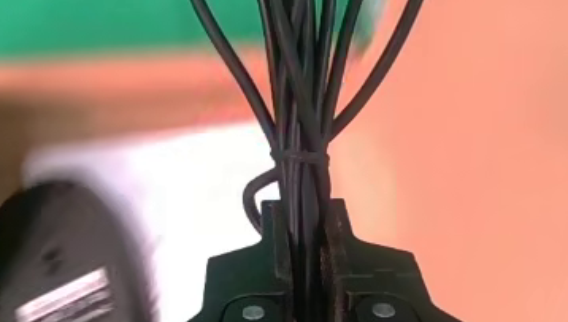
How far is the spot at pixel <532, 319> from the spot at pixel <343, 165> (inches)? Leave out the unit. 4.8
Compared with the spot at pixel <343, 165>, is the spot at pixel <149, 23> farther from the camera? Yes
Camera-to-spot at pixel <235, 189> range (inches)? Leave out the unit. 13.8
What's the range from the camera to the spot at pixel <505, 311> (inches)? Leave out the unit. 12.9
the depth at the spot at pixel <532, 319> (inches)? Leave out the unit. 13.1
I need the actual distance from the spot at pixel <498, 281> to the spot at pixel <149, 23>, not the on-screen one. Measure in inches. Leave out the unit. 8.4
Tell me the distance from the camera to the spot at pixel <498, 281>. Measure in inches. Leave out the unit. 13.0
